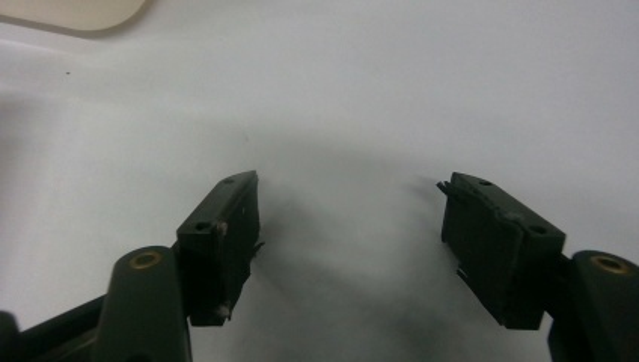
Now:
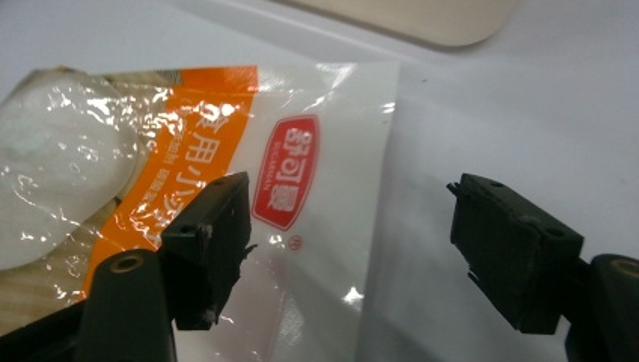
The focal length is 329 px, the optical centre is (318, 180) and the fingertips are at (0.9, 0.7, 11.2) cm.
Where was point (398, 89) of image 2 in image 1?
[33, 87]
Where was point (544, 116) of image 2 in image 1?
[190, 90]
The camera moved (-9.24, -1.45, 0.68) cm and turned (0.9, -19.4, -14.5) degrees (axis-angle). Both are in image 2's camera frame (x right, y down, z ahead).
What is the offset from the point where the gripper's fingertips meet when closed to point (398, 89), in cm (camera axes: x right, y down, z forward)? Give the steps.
Same point in image 1: (33, 87)
Lens distortion: small
With the camera's turn undone = (33, 87) rotated by (-0.9, 19.4, 14.5) degrees = (212, 65)
Disparity in x = 212 − 398 = -186 px
Pixels from centre = 212 − 318 = -106 px
Depth = (focal length × move right − pixels from centre × move ahead) / disparity = (329 × (-9.24) − (-106) × 0.68) / (-186) = (-3039.96 − (-72.08)) / (-186) = -2967.88 / (-186) = 16.0 cm
Right of the camera = (x − centre x) × depth / focal length = (398 − 318) × 16.0 / 329 = 3.9 cm
Down from the camera = (y − centre y) × depth / focal length = (89 − 180) × 16.0 / 329 = -4.4 cm
From the fingertips = (right, down, depth) − fingertips = (3.9, -4.4, 16.0) − (0.9, 0.7, 11.2) = (3.0, -5.1, 4.8) cm
Between the fingers? no
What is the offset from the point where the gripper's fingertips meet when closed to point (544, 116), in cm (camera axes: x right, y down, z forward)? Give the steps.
Same point in image 1: (190, 90)
Lens distortion: small
With the camera's turn undone = (190, 90) rotated by (-0.9, 19.4, 14.5) degrees = (330, 87)
Disparity in x = 330 − 544 = -214 px
Pixels from centre = 330 − 318 = 12 px
Depth = (focal length × move right − pixels from centre × move ahead) / disparity = (329 × (-9.24) − 12 × 0.68) / (-214) = (-3039.96 − 8.16) / (-214) = -3048.12 / (-214) = 14.2 cm
Right of the camera = (x − centre x) × depth / focal length = (544 − 318) × 14.2 / 329 = 9.8 cm
Down from the camera = (y − centre y) × depth / focal length = (116 − 180) × 14.2 / 329 = -2.8 cm
From the fingertips = (right, down, depth) − fingertips = (9.8, -2.8, 14.2) − (0.9, 0.7, 11.2) = (8.9, -3.5, 3.0) cm
Between the fingers? no
